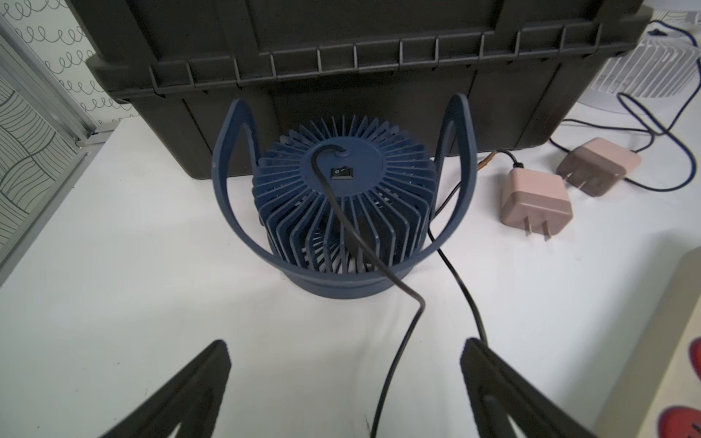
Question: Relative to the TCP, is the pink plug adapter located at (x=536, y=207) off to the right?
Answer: yes

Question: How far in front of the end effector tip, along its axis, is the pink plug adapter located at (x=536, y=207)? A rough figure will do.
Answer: 10 centimeters

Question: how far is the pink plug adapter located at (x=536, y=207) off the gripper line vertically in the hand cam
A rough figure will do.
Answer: 1 centimeter up

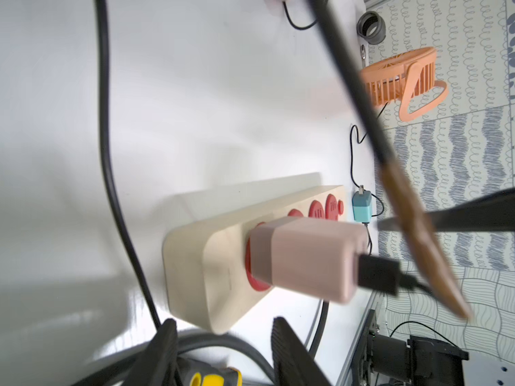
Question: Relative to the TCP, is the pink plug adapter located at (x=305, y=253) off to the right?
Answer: yes

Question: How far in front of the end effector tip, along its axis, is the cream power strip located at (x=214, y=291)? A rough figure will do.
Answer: 1 centimeter

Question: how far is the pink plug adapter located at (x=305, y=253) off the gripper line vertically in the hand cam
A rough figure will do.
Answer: 3 centimeters up

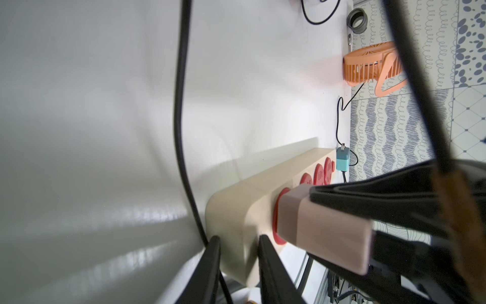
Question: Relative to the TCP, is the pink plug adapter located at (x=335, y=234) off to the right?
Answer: yes

